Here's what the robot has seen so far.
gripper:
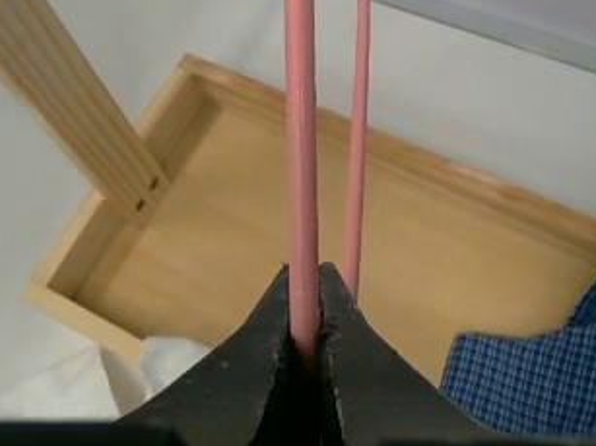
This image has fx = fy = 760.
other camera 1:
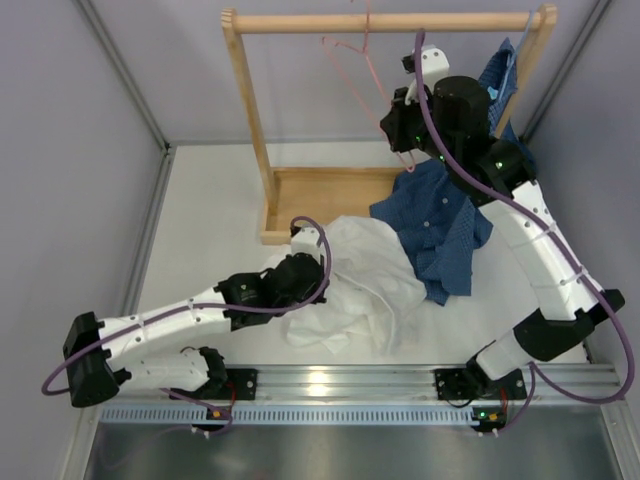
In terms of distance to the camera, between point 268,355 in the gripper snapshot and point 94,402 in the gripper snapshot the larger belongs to point 94,402 in the gripper snapshot.
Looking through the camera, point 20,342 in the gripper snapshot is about 612 mm away.
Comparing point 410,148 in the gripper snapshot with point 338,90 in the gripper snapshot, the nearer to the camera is point 410,148 in the gripper snapshot.
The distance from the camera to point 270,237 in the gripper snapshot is 614 mm.
